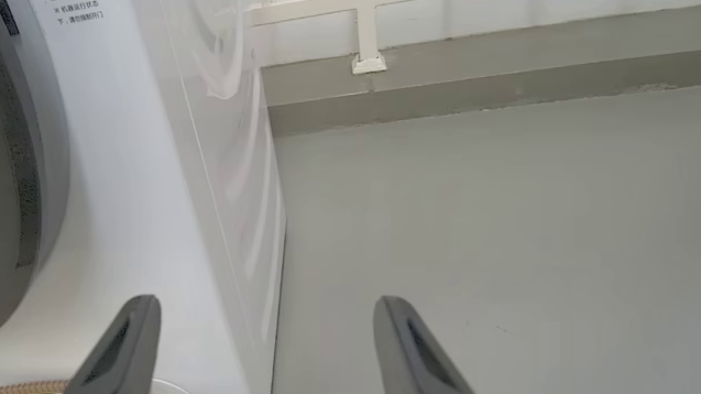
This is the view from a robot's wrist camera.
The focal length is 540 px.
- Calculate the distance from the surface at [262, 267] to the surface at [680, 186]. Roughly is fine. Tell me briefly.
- It's about 64 centimetres.
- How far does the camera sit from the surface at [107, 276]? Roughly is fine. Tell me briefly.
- Depth: 42 centimetres.
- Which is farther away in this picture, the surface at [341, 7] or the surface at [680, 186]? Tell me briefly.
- The surface at [341, 7] sits farther back.
